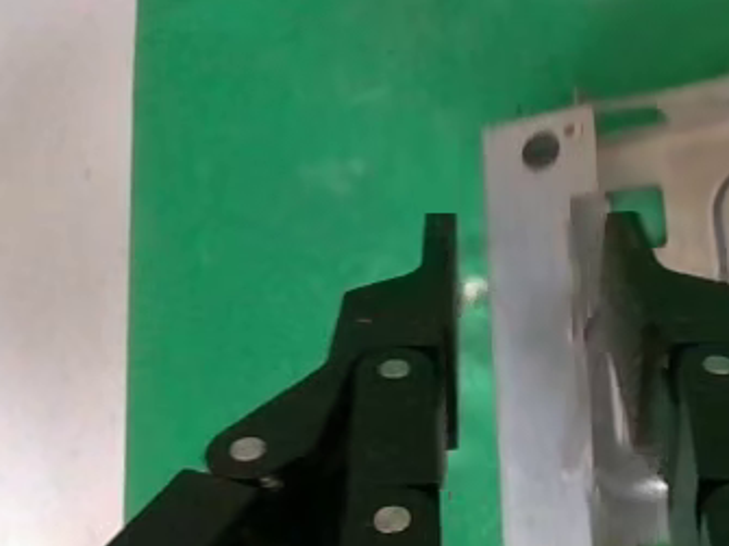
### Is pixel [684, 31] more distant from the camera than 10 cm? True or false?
True

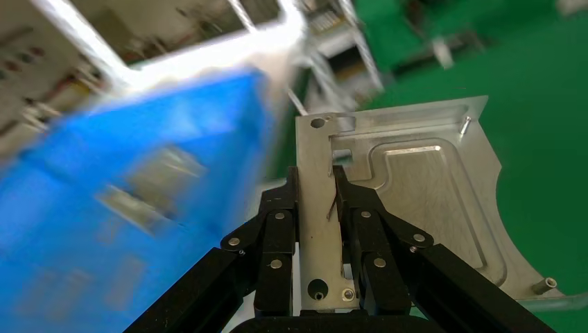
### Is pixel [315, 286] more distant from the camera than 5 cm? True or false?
True

